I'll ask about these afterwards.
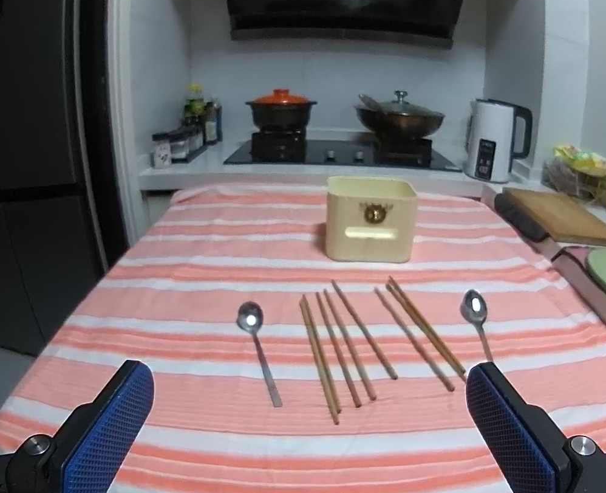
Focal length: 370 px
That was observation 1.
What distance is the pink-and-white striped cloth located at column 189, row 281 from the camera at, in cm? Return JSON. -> {"value_cm": 60.9}
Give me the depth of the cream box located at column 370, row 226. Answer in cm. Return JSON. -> {"value_cm": 65.0}
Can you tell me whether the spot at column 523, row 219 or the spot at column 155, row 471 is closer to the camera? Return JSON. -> {"value": "spot at column 155, row 471"}
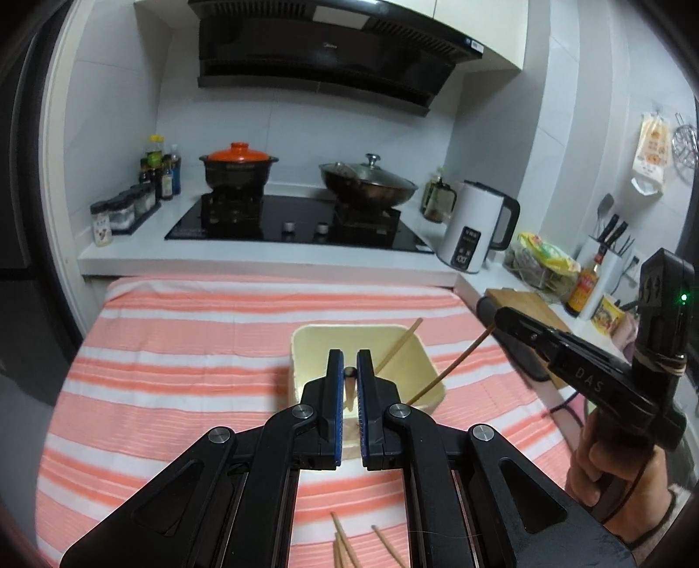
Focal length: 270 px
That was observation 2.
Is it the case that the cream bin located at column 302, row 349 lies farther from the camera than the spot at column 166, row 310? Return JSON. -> {"value": false}
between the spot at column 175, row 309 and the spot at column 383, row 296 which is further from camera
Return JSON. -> {"value": "spot at column 383, row 296"}
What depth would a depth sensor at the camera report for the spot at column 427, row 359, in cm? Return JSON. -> {"value_cm": 30.9}
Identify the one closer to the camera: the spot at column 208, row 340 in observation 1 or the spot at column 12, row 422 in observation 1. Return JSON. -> {"value": "spot at column 12, row 422 in observation 1"}
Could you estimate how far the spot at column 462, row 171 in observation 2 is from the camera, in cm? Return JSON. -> {"value_cm": 97.5}
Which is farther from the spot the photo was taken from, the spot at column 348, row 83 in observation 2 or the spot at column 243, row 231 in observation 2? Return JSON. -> {"value": "spot at column 348, row 83 in observation 2"}
